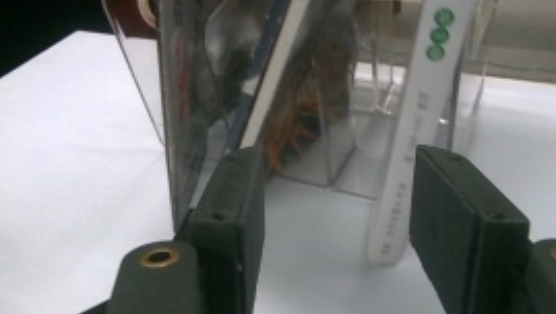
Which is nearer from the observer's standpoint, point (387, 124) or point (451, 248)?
point (451, 248)

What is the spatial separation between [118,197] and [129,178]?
21 millimetres

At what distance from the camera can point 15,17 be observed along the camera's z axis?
1.34m

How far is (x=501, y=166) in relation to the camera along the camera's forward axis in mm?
314

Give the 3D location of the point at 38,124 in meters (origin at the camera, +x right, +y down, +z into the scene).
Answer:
(-0.243, -0.033, 0.467)

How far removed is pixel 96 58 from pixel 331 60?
1.182ft

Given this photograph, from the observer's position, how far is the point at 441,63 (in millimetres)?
168

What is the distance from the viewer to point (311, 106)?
1.162ft

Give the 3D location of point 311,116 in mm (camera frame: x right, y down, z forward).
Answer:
(27, -32, 358)

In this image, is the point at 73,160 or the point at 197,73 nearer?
the point at 197,73

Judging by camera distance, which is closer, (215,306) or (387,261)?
(215,306)

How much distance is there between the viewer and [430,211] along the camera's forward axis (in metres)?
0.09

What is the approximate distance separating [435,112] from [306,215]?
0.15m

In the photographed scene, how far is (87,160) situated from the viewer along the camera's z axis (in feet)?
1.34

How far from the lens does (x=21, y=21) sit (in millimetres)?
1363

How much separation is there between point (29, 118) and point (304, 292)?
0.37m

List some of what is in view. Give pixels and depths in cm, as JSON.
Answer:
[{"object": "dark book", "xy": [207, 36], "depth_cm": 25.3}]

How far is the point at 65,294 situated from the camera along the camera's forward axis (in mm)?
299
